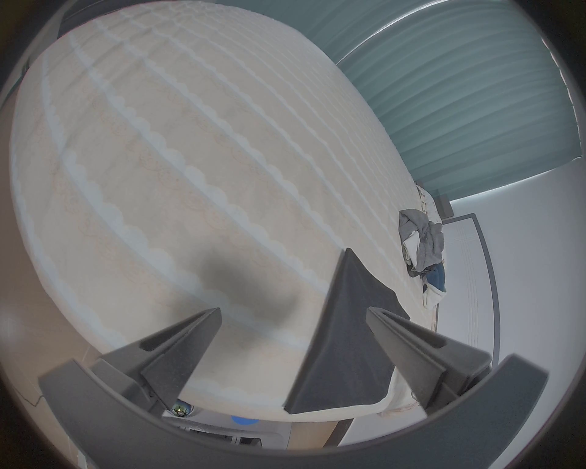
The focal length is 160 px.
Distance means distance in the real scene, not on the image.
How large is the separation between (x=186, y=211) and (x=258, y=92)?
0.233 m

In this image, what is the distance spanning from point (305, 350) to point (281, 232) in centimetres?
14.7

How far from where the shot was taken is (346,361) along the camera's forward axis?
0.182 m

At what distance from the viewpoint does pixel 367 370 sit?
0.664 feet

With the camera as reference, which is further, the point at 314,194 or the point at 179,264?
the point at 314,194

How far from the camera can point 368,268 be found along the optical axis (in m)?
0.288

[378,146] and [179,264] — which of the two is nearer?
[179,264]

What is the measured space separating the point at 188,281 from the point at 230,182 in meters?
0.104

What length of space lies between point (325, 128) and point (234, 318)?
379 mm

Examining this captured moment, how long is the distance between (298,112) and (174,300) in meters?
0.344

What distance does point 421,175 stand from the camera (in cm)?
128.3

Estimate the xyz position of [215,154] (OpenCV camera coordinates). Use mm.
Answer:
(-82, -86, 149)

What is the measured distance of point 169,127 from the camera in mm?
120

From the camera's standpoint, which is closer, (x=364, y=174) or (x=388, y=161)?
(x=364, y=174)

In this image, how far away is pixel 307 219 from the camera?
0.212 metres

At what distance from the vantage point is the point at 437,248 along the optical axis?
42.8cm

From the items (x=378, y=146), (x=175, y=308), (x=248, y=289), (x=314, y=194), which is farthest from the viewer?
(x=378, y=146)

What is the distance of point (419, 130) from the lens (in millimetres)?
981

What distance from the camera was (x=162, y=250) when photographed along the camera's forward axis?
0.105m

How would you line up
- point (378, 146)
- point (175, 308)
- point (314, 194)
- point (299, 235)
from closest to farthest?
point (175, 308)
point (299, 235)
point (314, 194)
point (378, 146)

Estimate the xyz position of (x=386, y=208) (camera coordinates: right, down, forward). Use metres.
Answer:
(0.282, -0.078, 0.425)

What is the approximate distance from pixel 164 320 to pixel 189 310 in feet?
0.075

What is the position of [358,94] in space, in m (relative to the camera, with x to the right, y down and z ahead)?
(0.424, -0.895, 0.755)
